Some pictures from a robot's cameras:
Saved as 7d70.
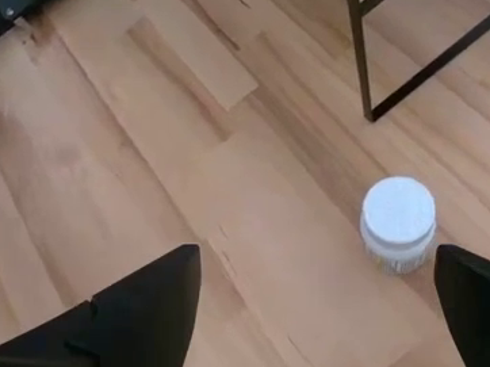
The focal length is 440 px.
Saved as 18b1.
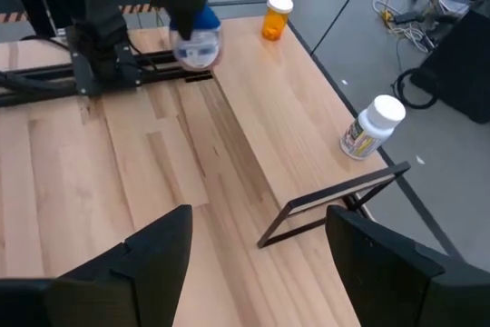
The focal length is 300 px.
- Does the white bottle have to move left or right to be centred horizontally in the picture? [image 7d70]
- Left.
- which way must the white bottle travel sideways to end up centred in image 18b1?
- Left.
